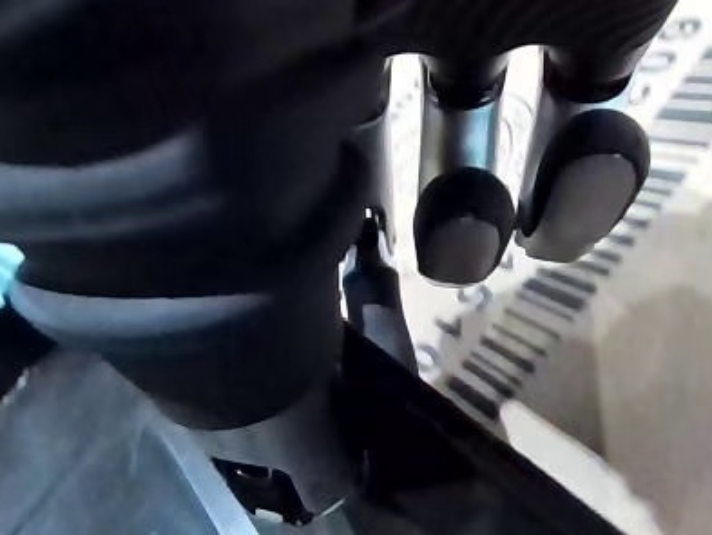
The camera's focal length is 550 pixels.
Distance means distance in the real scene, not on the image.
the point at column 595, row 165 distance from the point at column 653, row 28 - 3 centimeters.
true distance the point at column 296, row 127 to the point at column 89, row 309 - 3 centimeters.
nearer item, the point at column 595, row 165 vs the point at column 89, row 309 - The point at column 89, row 309.
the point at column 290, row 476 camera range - 7 centimeters.
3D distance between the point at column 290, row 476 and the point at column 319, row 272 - 3 centimeters.
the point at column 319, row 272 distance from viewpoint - 7 centimeters.
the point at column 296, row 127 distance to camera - 6 centimeters.
